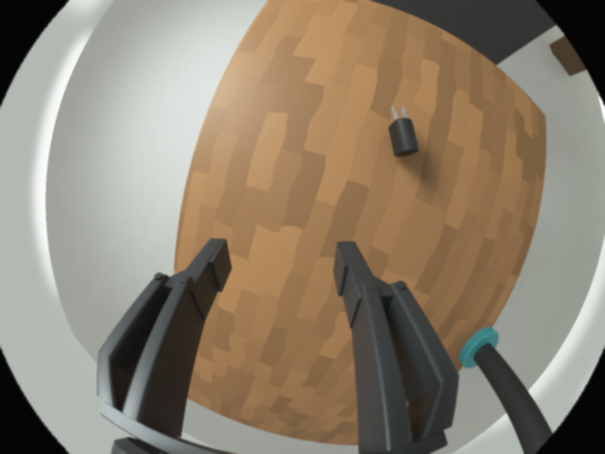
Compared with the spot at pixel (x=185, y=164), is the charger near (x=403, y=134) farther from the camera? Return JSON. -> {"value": false}
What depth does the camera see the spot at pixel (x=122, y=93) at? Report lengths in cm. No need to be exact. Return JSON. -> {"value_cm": 88}
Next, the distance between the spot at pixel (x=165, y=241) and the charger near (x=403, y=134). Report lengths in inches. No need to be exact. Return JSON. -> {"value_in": 49}
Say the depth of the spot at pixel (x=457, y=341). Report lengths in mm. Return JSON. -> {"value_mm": 235}
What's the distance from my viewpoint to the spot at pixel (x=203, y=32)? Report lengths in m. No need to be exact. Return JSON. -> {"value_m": 0.75}
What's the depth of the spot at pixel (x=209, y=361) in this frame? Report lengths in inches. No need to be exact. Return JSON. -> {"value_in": 12}
